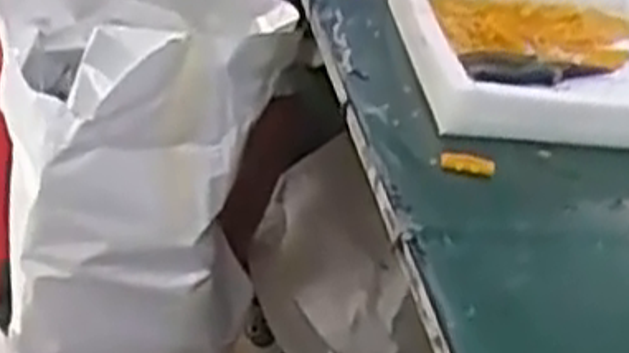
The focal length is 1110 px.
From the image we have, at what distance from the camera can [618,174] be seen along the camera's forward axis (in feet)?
3.270

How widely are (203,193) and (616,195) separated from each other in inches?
21.25

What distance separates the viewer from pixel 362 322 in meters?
1.811

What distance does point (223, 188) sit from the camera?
1.374 m

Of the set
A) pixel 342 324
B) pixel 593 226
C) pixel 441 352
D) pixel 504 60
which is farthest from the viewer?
pixel 342 324

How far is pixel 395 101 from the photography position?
3.408ft

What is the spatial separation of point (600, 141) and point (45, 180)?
638 mm

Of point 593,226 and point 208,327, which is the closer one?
point 593,226

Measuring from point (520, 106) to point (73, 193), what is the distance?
1.873 feet

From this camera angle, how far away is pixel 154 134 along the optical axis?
1303 millimetres

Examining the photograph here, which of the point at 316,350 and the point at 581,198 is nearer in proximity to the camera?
the point at 581,198

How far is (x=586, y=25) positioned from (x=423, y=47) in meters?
0.233

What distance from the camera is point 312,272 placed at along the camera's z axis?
6.030 ft

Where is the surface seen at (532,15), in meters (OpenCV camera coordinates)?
(0.249, -0.184, 1.275)

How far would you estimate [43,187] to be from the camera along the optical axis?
128.9cm

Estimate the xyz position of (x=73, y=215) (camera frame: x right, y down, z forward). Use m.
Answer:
(-0.289, 0.047, 1.331)

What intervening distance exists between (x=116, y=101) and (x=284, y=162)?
66.1cm

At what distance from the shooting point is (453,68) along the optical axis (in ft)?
3.413

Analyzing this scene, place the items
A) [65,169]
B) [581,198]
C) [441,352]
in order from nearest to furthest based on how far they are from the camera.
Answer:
[441,352] → [581,198] → [65,169]

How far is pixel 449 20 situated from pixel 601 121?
10.68 inches

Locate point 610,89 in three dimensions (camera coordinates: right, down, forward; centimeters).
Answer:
(28.2, -8.3, 107.4)

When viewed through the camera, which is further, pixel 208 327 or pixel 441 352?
pixel 208 327

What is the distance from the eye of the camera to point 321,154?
1.941 meters
